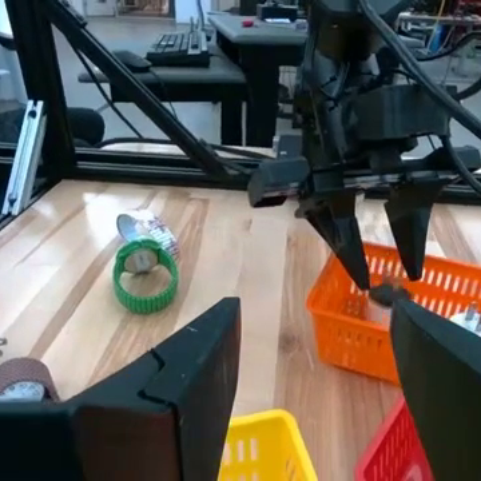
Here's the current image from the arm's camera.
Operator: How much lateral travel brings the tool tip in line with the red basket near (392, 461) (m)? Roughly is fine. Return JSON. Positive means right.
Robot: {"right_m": 0.05}
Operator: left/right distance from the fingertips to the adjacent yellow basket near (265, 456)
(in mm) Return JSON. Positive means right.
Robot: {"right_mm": -16}
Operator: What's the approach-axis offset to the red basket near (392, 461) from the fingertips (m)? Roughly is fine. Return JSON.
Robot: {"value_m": 0.07}
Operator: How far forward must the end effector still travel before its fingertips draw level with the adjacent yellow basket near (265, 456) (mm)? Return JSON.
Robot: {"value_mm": 79}
